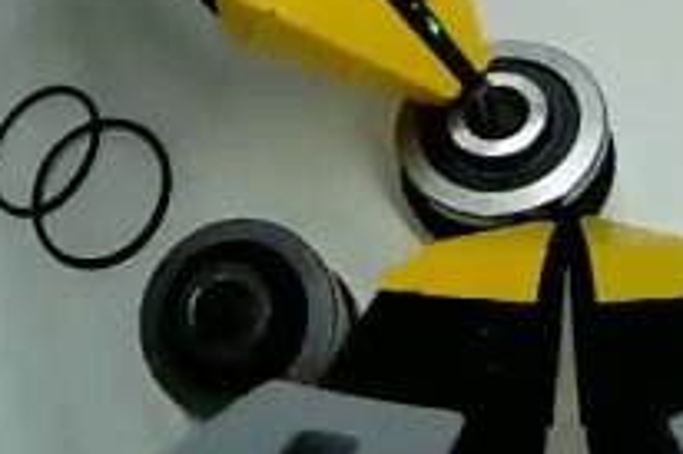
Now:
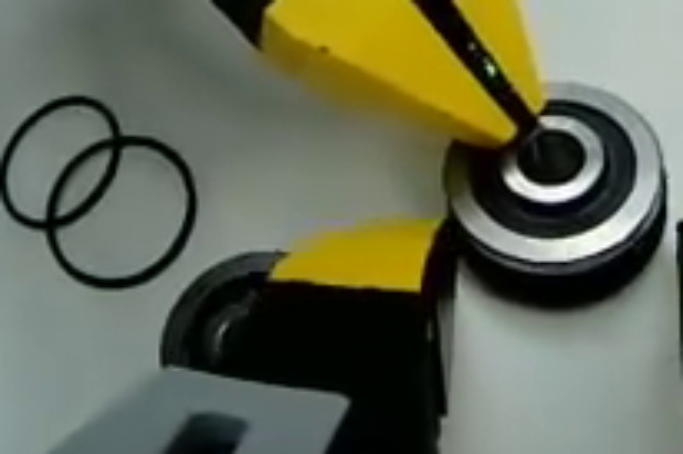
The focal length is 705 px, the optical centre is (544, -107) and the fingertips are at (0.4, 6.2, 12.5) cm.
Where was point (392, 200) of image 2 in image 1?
[356, 166]
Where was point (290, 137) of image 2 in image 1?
[259, 110]
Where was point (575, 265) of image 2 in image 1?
[520, 217]
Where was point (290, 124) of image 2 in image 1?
[259, 97]
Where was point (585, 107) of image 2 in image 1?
[532, 64]
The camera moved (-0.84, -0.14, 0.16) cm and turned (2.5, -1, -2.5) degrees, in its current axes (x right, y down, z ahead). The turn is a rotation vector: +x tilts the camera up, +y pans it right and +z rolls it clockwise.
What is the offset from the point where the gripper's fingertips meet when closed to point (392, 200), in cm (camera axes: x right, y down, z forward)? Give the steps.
Same point in image 1: (356, 166)
Lens distortion: too large to triangulate
Depth ≈ 14.0 cm
Right of the camera ≈ -3.3 cm
Down from the camera ≈ 6.7 cm
Offset = (right, down, depth) − fingertips = (-3.3, 6.7, 14.0) − (0.4, 6.2, 12.5) = (-3.7, 0.5, 1.5) cm
Between the fingers? maybe
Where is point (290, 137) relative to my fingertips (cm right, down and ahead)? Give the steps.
Same point in image 1: (259, 110)
Lens distortion: too large to triangulate
Depth ≈ 15.5 cm
Right of the camera ≈ -6.1 cm
Down from the camera ≈ 5.9 cm
Offset = (right, down, depth) − fingertips = (-6.1, 5.9, 15.5) − (0.4, 6.2, 12.5) = (-6.5, -0.3, 3.0) cm
Between the fingers? no
